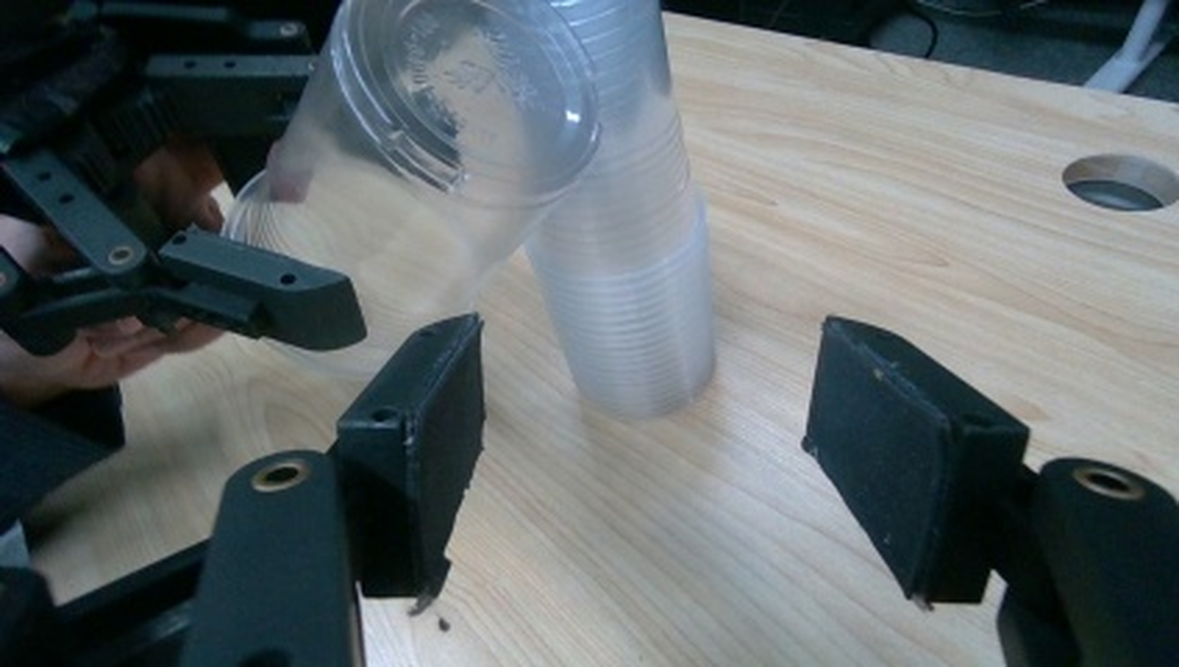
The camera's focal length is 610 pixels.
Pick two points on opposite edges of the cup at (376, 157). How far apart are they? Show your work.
Physical span: about 4.9 cm
Edge pixels: (295, 113), (524, 238)
Apparent span = sqrt((524 - 295)^2 + (238 - 113)^2) = 261 px
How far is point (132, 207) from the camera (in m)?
0.172
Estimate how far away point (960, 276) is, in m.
0.298
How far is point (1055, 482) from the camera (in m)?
0.064
